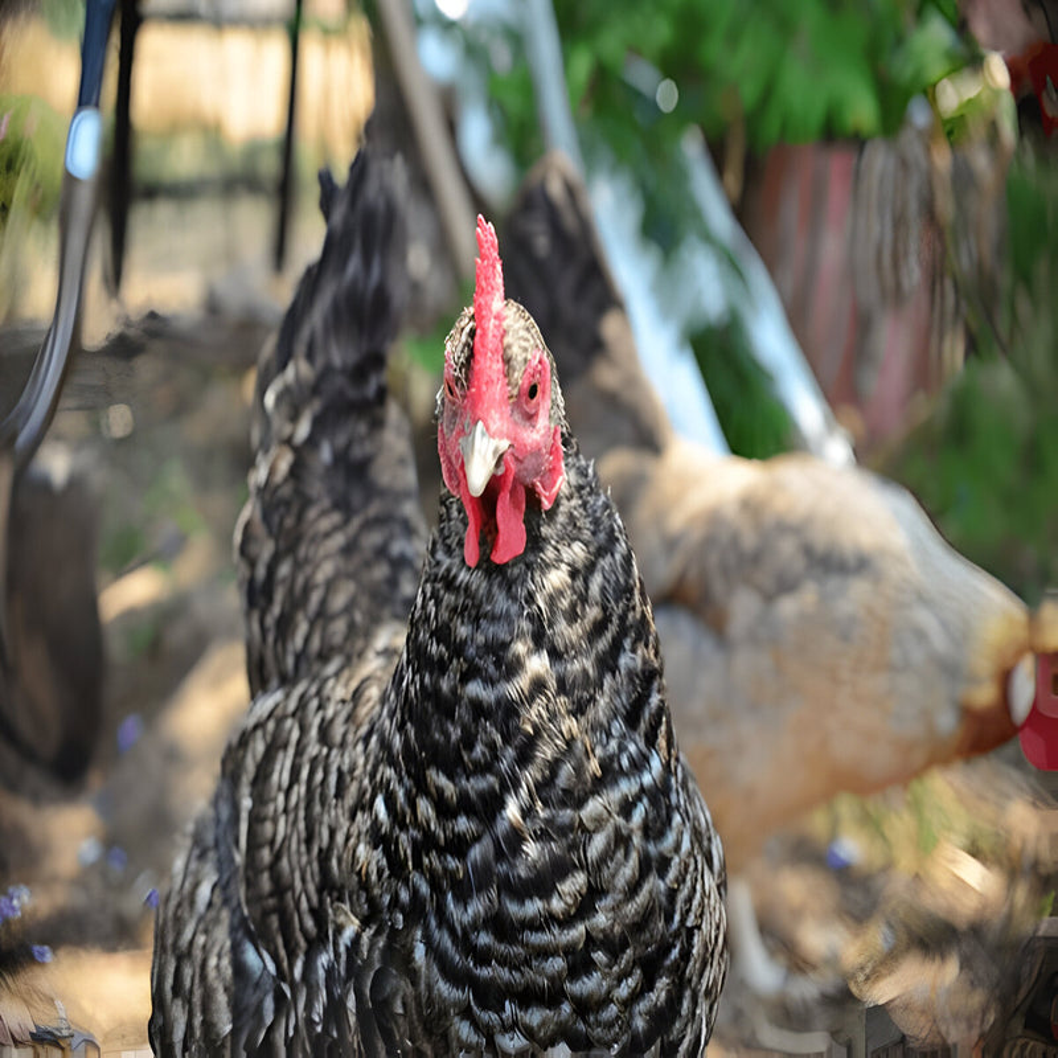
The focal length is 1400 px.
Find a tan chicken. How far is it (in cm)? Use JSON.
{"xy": [770, 574], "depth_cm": 60.8}
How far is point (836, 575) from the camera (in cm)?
60.2
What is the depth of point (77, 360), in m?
0.582
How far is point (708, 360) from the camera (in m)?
0.613
